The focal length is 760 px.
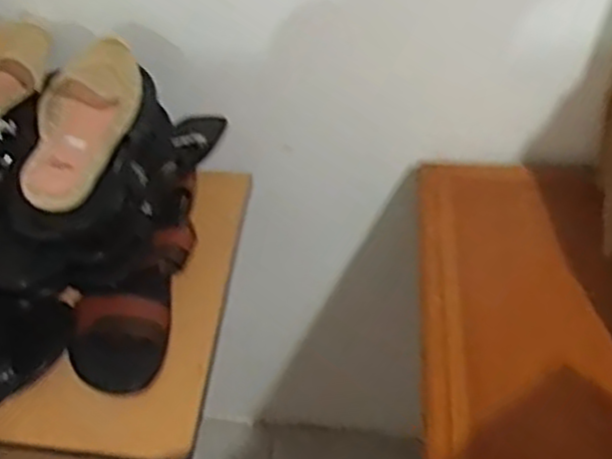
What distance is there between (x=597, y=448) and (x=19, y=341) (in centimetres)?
58.7

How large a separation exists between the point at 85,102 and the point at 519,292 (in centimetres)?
50.3

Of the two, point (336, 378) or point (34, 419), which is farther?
point (336, 378)

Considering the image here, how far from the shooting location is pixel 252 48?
0.924 metres

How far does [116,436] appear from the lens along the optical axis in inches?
29.42

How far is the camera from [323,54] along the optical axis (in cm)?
94.0

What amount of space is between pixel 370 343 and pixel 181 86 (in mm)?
750

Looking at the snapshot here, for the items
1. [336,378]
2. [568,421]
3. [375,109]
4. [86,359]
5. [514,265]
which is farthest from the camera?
[336,378]

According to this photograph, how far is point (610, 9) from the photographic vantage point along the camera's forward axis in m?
0.822

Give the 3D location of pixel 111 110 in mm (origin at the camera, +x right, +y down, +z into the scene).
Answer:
(-200, -122, 760)

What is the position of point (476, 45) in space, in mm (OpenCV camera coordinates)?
(201, -220, 922)

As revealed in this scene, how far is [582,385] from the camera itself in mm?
707

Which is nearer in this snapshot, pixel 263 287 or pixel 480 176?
pixel 480 176

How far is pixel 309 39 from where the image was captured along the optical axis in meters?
0.925

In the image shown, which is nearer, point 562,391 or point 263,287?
point 562,391

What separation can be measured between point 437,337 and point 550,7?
0.385m

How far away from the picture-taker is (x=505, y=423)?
70.5 centimetres

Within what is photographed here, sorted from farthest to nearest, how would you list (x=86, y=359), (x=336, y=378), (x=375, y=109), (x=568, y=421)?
(x=336, y=378) > (x=375, y=109) > (x=86, y=359) > (x=568, y=421)

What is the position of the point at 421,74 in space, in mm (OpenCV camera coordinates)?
(141, -193, 956)

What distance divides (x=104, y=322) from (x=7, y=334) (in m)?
0.122

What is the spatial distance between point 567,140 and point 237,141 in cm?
40.2

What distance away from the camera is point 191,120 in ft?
3.130

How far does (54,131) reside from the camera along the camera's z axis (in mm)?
733
